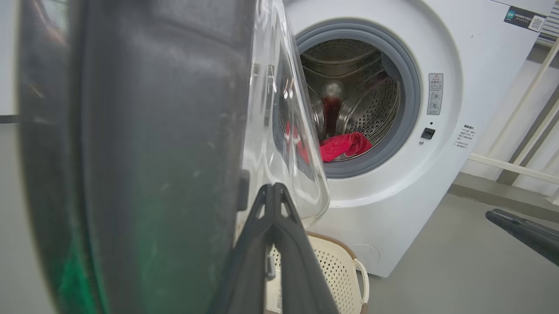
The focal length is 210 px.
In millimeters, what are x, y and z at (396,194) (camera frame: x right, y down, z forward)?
(277, 100, 497)

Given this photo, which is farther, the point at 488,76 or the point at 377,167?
the point at 377,167

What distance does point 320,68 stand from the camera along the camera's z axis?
0.720m

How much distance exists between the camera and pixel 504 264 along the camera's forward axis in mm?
761

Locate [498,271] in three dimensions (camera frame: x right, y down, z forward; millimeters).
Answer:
(802, 434, 722)

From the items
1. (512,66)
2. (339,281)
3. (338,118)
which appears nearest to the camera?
(512,66)

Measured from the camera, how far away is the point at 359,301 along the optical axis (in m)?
0.449

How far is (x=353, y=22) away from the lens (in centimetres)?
39.1

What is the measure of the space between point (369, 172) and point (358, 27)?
31.5 cm

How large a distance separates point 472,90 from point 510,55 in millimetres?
80

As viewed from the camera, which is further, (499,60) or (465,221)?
(465,221)

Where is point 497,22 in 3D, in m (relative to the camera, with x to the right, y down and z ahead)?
(0.373, -0.220, 0.335)

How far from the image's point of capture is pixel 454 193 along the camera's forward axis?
1.188 m

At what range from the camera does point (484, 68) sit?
365 millimetres

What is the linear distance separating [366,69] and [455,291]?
74.9cm

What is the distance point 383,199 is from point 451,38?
1.150ft

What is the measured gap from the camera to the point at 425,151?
1.514ft

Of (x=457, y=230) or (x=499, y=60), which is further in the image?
(x=457, y=230)

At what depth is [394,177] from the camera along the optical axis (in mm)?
499

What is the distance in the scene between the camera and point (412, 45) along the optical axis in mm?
387

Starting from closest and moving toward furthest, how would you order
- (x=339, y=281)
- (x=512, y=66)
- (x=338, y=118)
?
(x=512, y=66)
(x=339, y=281)
(x=338, y=118)

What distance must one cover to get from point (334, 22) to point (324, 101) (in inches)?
15.53

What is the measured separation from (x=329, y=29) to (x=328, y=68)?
318 millimetres
